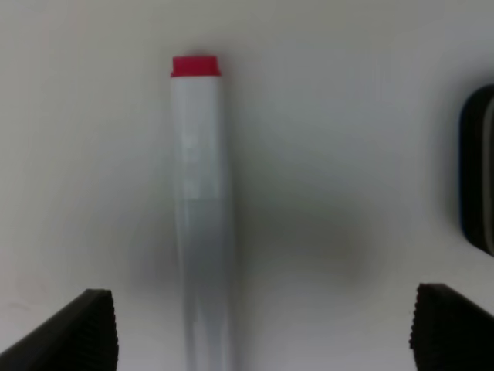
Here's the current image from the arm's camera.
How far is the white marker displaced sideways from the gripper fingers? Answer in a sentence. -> In the left-right direction, the white marker is displaced from the claw by 1.6 cm to the left.
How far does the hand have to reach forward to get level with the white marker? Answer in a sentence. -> Along the gripper's pointing direction, the white marker lies ahead of the fingertips by 1.2 cm.
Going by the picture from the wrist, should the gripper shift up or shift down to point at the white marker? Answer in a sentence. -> In my own camera frame, to point at the white marker I have to go up.
